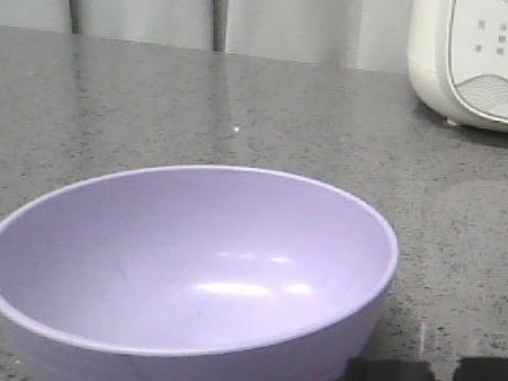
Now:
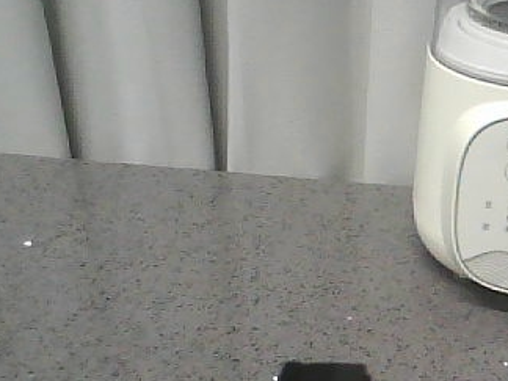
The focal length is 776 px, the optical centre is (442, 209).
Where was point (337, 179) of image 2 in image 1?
[332, 64]
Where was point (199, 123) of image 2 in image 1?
[200, 2]
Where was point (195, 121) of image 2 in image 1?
[196, 0]
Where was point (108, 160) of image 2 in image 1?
[108, 40]
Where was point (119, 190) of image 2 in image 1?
[119, 56]
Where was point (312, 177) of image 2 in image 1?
[308, 62]
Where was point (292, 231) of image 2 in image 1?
[288, 90]
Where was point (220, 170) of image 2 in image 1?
[217, 53]
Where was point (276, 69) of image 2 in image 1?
out of view
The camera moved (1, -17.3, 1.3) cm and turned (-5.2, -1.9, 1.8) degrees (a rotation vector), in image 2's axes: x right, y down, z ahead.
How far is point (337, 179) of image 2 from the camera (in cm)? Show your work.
In image 1: (332, 64)
Lens distortion: small
With the camera's turn undone = (332, 64) rotated by (5.2, 1.9, -1.8) degrees = (350, -6)
Shift in y = -6 - 179 = -185 px
Pixels from centre = -6 - 209 = -215 px
Depth = (focal length * move down - pixels from centre * move ahead) / shift = (776 * (-17.3) - (-215) * 1.3) / (-185) = (-13424.8 - (-279.5)) / (-185) = -13145.3 / (-185) = 71.1 cm
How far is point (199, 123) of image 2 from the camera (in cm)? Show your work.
In image 1: (200, 2)
Lens distortion: small
With the camera's turn undone = (200, 2) rotated by (5.2, 1.9, -1.8) degrees = (214, -65)
Shift in y = -65 - 123 = -188 px
Pixels from centre = -65 - 209 = -274 px
Depth = (focal length * move down - pixels from centre * move ahead) / shift = (776 * (-17.3) - (-274) * 1.3) / (-188) = (-13424.8 - (-356.2)) / (-188) = -13068.6 / (-188) = 69.5 cm
